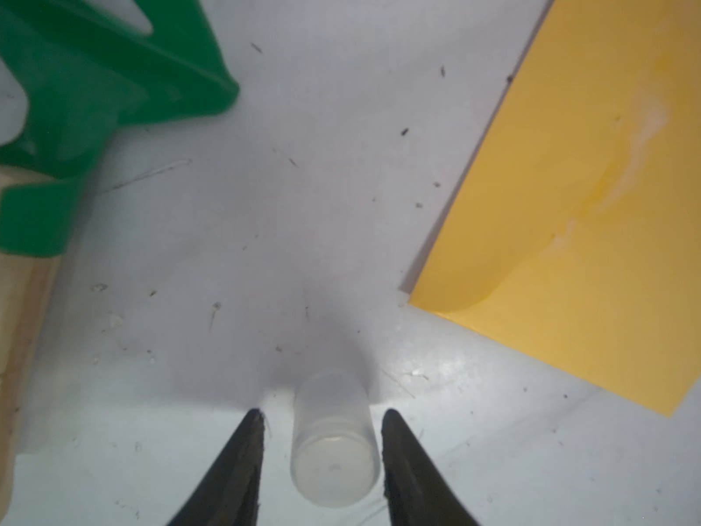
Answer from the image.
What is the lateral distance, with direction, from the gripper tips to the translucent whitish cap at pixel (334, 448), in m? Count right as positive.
+0.002

